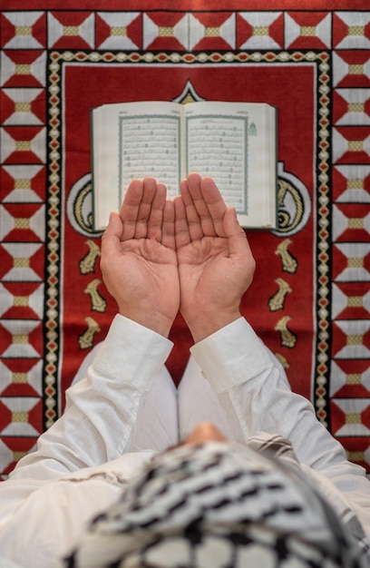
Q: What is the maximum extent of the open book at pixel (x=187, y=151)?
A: 32 cm
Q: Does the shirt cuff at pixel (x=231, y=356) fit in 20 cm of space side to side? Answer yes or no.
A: yes
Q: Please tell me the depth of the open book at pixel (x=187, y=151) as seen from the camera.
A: 168 cm
